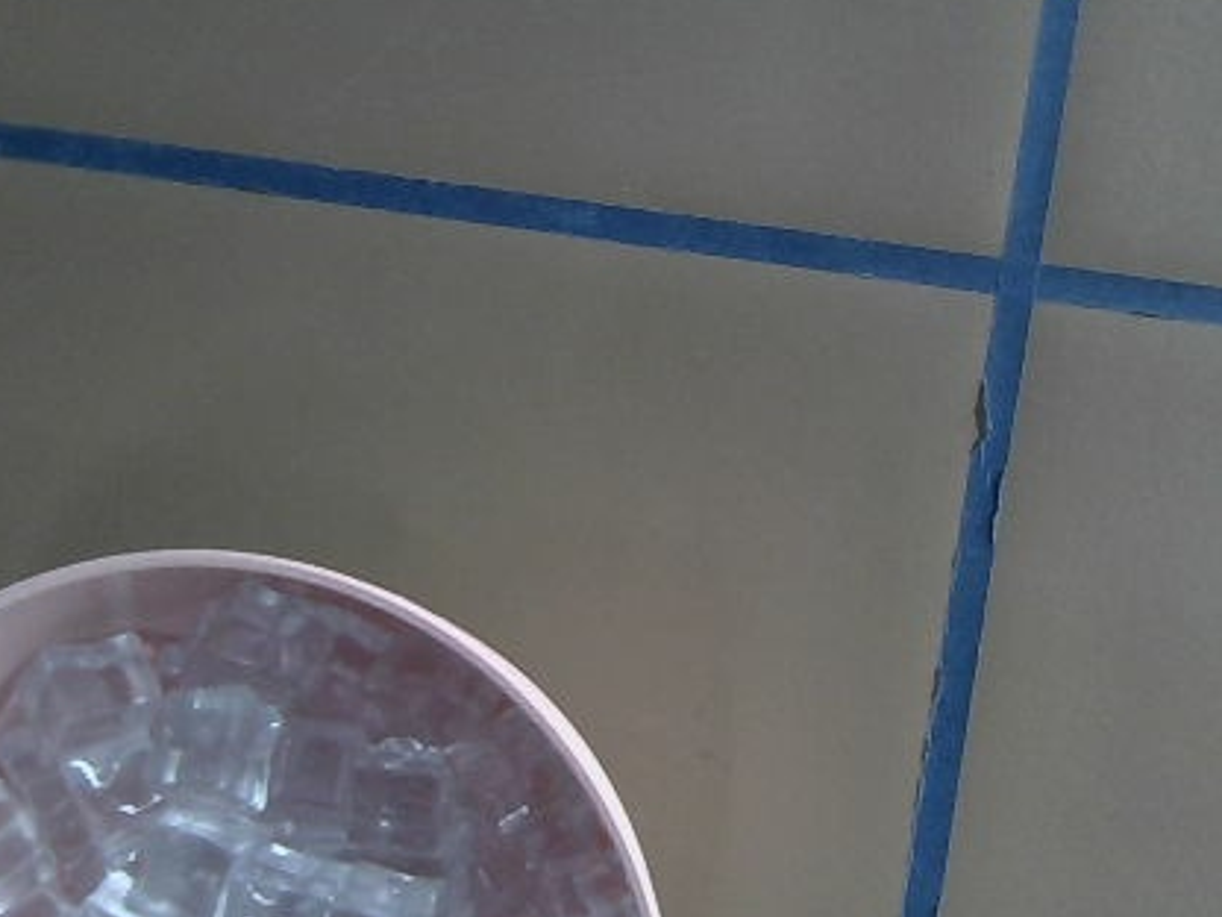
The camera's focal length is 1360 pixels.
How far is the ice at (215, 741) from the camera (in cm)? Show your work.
Real size: about 2.8 cm
Edges: (153, 731), (272, 752)
Size in pixels = sqrt((272 - 153)^2 + (752 - 731)^2) = 121 px
Depth = focal length * real size / size in pixels = 1360 * 2.8 / 121 = 31.5 cm
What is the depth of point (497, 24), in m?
0.38
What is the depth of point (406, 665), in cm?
32.3
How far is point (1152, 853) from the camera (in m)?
0.36
